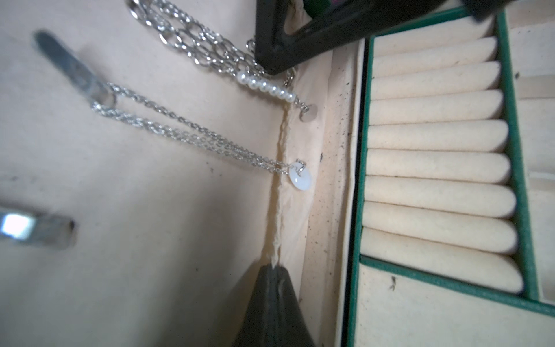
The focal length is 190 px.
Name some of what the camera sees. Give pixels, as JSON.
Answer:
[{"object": "thinner chain", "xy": [180, 132]}, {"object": "jewelry chain", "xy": [192, 38]}, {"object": "small round tag", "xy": [309, 114]}]

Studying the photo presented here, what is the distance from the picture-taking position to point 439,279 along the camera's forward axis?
0.088m

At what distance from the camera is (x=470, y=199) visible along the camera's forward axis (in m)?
0.092

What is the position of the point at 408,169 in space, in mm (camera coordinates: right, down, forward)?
(73, 1, 106)

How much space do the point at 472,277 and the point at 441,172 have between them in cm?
4.5

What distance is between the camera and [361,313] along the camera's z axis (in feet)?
0.312

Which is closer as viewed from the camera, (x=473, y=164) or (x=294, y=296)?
(x=294, y=296)

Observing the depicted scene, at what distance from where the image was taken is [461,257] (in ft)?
0.288

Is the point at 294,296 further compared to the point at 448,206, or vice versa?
the point at 448,206

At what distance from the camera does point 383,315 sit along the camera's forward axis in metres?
0.092

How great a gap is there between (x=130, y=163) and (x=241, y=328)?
0.191 feet

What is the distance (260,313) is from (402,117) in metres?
0.120

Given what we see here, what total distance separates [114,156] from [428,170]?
134 millimetres

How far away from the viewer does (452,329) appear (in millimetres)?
85

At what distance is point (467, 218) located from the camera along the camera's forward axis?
91 millimetres

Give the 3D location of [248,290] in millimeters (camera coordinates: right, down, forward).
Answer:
(-11, 49, 83)

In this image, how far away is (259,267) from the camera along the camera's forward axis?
3.40 inches
